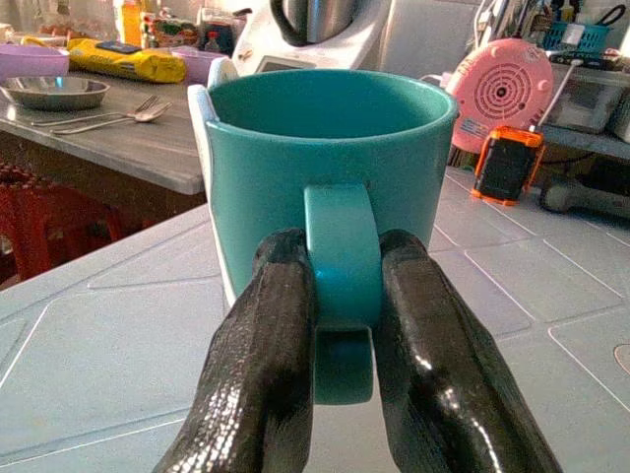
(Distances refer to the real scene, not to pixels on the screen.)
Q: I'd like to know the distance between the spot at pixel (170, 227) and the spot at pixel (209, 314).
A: Approximately 12.3 cm.
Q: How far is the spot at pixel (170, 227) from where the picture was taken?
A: Approximately 34.5 cm.
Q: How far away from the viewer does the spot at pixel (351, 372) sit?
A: Approximately 9.0 cm.
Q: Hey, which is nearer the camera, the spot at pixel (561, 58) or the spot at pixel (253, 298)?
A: The spot at pixel (253, 298).
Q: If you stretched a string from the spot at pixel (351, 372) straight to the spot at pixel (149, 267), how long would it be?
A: Approximately 23.5 cm.
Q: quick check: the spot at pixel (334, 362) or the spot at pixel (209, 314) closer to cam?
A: The spot at pixel (334, 362).
